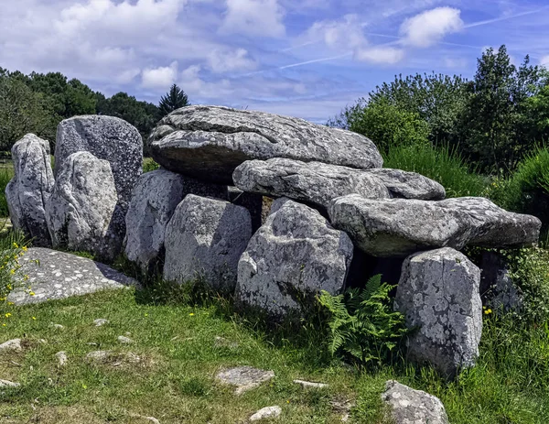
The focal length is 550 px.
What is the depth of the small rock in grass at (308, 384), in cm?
612.5
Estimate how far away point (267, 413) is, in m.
5.621
